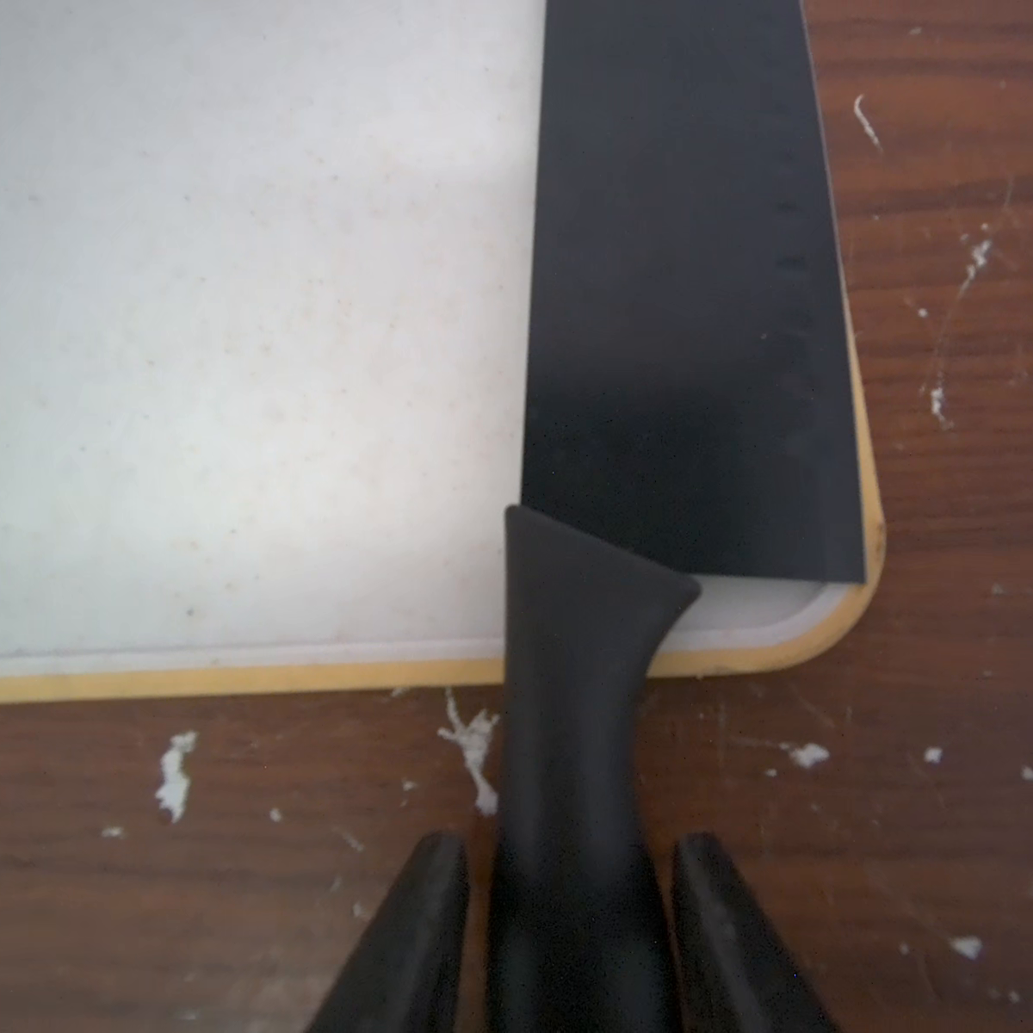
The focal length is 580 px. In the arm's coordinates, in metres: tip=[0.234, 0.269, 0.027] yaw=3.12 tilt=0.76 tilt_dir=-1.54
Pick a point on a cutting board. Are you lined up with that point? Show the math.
Cutting board: at (114, 260)
Where the gripper would land if it went straight down: (546, 847)
Error right in the image ≈ -0.102 m
Error up in the image ≈ 0.114 m
Image right, in the arm's axes = (cos(yaw), sin(yaw)) = (cos(3.12), sin(3.12)) = (-1.000, 0.022)
Image up, in the arm's axes = (-sin(yaw), cos(yaw)) = (-0.022, -1.000)
Move = error right × image right + error up × image up = -0.102 × (-1.000, 0.022) + 0.114 × (-0.022, -1.000) = (0.099, -0.116) m
Target = tip + move = (0.234, 0.269) + (0.099, -0.116) = (0.333, 0.153) m
Length of the move = √(0.099² + (-0.116)²) = 0.153 m
Lined up (within 0.02 m)? 0.153 ≥ 0.02, so no
